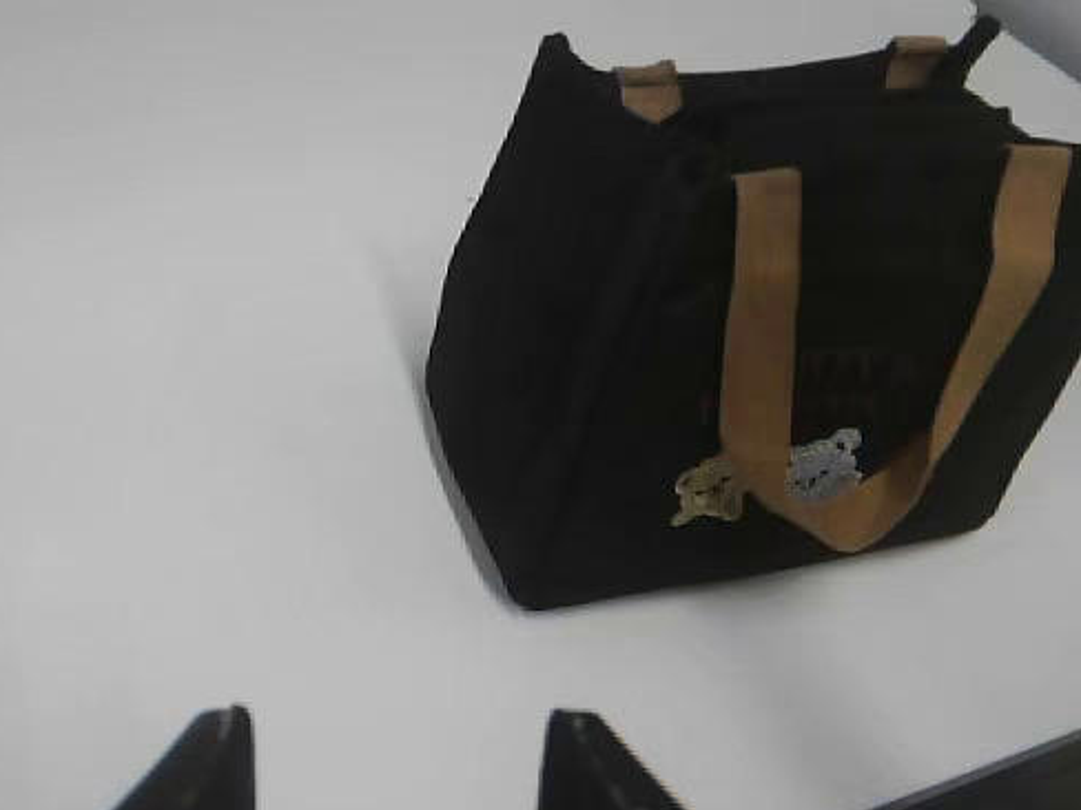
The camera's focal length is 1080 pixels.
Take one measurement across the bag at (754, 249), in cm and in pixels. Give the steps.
Physical size ≈ 15.1 cm
Edge pixels: (748, 73), (766, 569)
Apparent size = √((766 − 748)² + (569 − 73)²) = 496 px
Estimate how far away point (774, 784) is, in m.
0.313
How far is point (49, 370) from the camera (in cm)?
40.6
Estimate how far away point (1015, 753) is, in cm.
33.0
